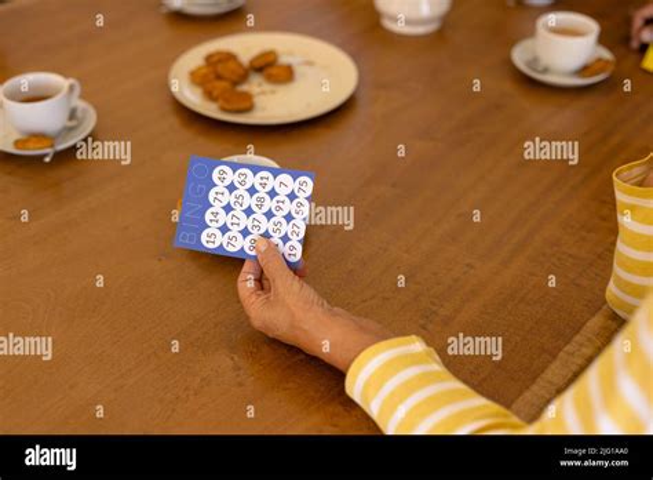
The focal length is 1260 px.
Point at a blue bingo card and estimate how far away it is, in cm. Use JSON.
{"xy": [243, 208], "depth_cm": 147.4}
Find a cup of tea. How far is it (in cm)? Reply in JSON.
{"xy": [565, 40], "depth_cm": 188.3}
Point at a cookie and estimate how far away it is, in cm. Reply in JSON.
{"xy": [33, 142], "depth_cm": 168.7}
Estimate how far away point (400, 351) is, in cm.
135.3
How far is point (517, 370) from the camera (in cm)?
139.7
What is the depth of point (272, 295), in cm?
143.1
